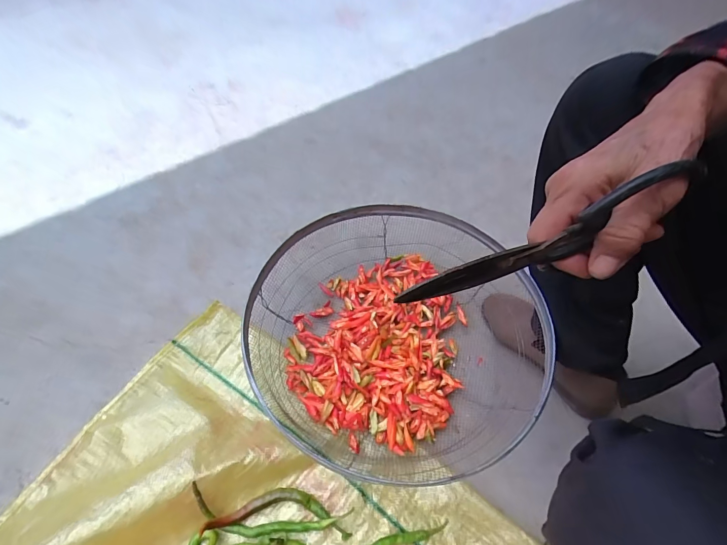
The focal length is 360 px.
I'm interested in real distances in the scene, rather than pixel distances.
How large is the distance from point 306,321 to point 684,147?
1.771ft

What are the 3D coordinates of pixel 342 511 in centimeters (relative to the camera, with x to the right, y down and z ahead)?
(-2.8, 32.1, 48.9)

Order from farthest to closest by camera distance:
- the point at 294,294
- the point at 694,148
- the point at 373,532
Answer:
1. the point at 294,294
2. the point at 373,532
3. the point at 694,148

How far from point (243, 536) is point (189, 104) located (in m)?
1.07

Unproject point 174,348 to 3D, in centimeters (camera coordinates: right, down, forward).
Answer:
(-31.0, 12.5, 59.6)

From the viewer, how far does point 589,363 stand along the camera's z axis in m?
0.50

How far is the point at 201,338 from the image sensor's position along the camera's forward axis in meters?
0.61

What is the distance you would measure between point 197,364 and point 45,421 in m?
0.22

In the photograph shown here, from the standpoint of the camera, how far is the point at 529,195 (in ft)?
2.92

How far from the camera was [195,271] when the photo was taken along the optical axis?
70.3 centimetres

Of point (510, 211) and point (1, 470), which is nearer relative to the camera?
point (1, 470)

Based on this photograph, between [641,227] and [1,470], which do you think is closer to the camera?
[641,227]

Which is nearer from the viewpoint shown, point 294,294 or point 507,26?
point 294,294

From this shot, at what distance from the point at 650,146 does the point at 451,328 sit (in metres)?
0.45

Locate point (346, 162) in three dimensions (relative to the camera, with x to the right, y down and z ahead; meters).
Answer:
(-0.044, -0.278, 0.916)

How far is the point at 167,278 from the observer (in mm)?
692

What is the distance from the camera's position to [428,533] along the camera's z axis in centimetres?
47.6

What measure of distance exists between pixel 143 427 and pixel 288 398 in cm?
20.1

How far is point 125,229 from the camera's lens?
0.75 m

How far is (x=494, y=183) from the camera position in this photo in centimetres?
88.0

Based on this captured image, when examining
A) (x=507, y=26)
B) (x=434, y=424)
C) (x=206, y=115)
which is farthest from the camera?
(x=507, y=26)

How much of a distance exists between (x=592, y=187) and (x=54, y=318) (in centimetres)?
80.1

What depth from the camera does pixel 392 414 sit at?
0.55 metres
